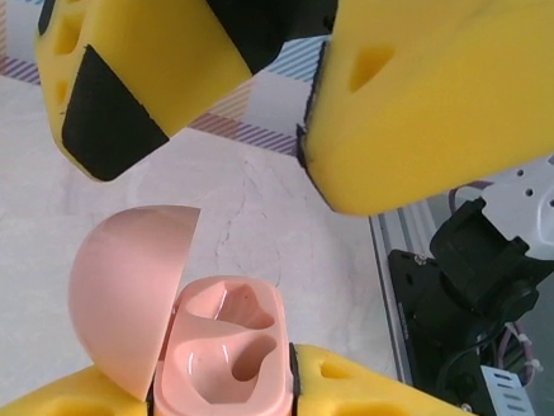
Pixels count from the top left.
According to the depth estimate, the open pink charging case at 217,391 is 7 cm from the camera.
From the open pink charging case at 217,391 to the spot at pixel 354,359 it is 41 cm.
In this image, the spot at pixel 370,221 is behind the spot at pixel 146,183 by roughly 9 cm.
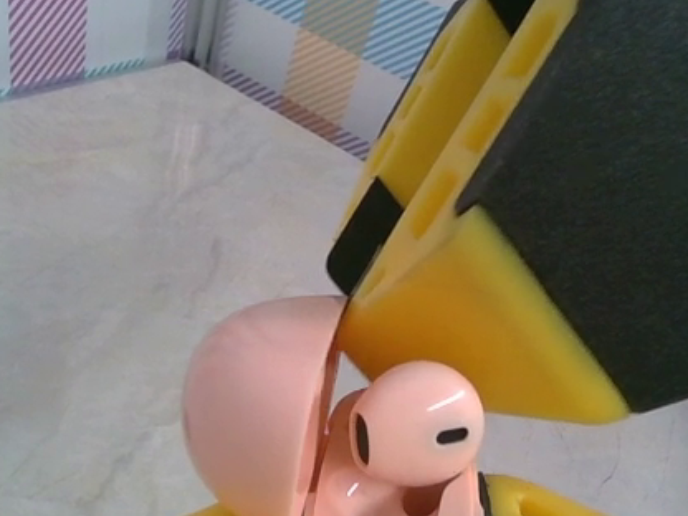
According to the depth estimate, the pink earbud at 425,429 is 7 cm from the camera.
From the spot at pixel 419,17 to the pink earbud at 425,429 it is 69 cm.
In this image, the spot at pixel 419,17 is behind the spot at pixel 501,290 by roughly 63 cm.
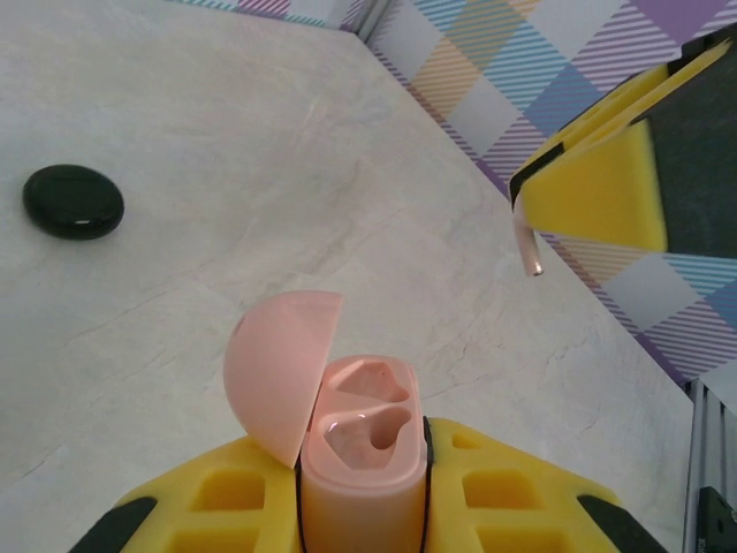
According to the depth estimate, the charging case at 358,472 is 7 cm from the camera.
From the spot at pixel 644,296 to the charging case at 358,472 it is 70 cm.
